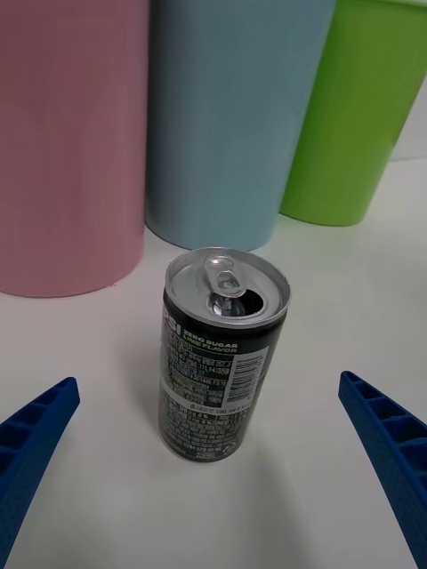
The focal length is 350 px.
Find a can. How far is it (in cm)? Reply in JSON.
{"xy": [219, 356], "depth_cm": 13.5}
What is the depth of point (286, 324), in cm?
28.7
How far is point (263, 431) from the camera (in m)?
0.205
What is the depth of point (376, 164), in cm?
40.3
